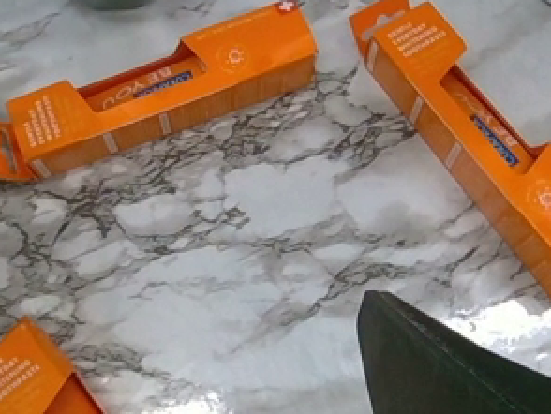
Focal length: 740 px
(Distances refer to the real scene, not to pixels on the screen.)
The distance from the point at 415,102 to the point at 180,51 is 0.123 meters.
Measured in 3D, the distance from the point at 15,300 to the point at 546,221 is 0.256 meters.
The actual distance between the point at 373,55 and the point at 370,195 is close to 0.074 meters.
